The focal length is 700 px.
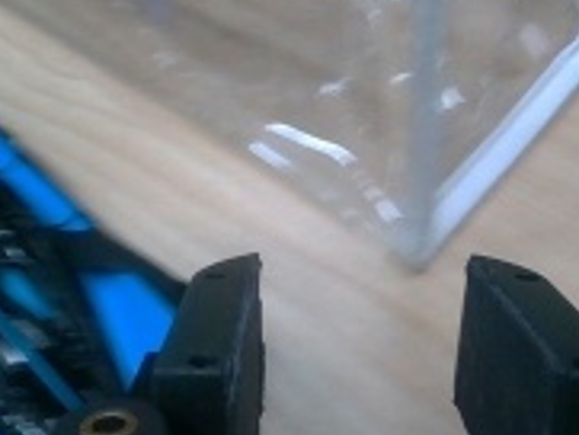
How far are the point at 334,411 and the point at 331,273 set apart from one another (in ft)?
0.123

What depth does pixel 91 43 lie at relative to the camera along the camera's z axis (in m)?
0.243

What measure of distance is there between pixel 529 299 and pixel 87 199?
0.139 m

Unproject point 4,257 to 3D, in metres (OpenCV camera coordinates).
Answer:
(-0.063, 0.009, 0.154)

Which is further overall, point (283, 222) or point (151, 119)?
point (151, 119)

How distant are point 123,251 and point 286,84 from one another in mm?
90

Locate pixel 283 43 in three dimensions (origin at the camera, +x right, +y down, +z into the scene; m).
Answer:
(-0.002, -0.057, 0.236)

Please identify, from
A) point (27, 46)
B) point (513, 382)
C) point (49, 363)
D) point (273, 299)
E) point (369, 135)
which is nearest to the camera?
point (513, 382)

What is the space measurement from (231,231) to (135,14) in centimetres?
10.6

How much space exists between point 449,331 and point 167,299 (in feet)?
0.220

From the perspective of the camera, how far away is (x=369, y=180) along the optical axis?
0.641 feet

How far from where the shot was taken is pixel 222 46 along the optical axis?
0.778ft

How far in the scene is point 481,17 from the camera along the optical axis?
9.42 inches

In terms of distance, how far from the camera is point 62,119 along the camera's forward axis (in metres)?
0.218

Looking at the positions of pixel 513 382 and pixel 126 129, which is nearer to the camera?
pixel 513 382

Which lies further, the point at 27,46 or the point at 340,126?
the point at 27,46

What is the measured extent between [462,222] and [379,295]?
0.033 meters

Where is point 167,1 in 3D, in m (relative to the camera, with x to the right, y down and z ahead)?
(-0.043, -0.076, 0.256)

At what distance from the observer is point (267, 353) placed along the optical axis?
0.162m

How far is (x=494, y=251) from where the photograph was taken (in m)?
0.178

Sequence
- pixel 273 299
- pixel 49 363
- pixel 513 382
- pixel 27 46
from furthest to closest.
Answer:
pixel 27 46
pixel 273 299
pixel 49 363
pixel 513 382

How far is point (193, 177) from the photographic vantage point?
20.0cm

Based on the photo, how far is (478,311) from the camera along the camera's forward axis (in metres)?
0.101
